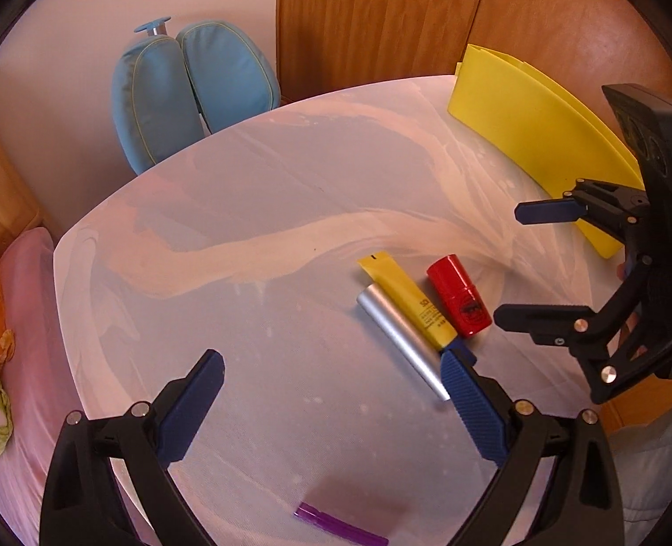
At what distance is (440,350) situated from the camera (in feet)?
0.488

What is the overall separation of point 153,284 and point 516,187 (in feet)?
1.238

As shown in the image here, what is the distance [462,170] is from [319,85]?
2.678 feet

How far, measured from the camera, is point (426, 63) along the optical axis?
500 mm

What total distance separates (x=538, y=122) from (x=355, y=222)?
0.901ft

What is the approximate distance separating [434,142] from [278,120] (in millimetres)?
181

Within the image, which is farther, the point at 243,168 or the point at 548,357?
the point at 243,168

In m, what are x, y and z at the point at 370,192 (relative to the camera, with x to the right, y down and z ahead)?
(0.029, -0.069, 0.222)

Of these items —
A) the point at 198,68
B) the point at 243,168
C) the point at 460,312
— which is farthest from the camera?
the point at 198,68

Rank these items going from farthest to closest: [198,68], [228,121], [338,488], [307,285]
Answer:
1. [228,121]
2. [198,68]
3. [307,285]
4. [338,488]

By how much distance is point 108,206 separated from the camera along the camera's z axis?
7.64 inches

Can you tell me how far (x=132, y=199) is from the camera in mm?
200

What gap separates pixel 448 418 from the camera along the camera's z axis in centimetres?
14.0

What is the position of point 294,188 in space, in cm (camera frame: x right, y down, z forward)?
(-3.5, -7.0, 21.7)

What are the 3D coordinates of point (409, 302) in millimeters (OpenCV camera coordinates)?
(45, 18, 160)

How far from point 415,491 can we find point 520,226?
252 millimetres

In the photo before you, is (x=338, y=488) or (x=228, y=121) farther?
(x=228, y=121)

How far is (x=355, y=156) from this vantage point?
0.246m

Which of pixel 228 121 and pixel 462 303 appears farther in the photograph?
pixel 228 121

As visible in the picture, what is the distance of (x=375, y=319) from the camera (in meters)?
0.159

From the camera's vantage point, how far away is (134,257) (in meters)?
0.172

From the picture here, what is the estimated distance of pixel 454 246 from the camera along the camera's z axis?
8.04 inches

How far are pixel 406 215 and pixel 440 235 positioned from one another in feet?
0.105
